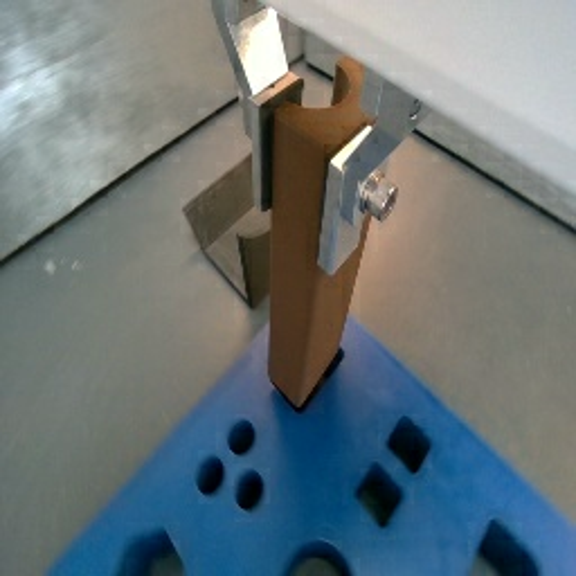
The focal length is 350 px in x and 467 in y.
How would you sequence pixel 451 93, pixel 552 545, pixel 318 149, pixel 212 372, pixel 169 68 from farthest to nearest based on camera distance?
pixel 169 68, pixel 212 372, pixel 552 545, pixel 318 149, pixel 451 93

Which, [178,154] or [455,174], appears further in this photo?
[178,154]

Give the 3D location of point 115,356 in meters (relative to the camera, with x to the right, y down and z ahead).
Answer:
(-0.153, 0.046, 0.325)

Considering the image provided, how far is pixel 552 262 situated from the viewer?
349 millimetres

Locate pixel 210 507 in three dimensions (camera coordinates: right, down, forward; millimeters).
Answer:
(-43, 100, 214)

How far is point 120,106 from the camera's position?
0.434m

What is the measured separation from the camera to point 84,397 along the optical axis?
1.010 feet

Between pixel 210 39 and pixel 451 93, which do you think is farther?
pixel 210 39

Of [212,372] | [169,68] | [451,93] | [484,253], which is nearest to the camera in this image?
[451,93]

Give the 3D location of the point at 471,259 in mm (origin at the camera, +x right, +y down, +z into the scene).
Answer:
(193, -23, 355)

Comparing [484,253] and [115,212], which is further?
[115,212]

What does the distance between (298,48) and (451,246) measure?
0.343 metres

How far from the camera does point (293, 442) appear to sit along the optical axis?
231 millimetres

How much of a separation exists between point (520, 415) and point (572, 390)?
0.050 m

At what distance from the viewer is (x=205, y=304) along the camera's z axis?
0.348 m

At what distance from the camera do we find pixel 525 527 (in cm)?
19.9

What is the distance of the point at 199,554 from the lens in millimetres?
203

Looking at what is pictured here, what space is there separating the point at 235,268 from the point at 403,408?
0.197 m

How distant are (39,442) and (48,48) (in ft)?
1.012

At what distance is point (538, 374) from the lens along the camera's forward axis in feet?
0.967

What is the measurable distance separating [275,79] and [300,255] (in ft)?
0.174

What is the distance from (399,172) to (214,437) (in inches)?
12.65

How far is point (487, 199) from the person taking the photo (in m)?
0.394
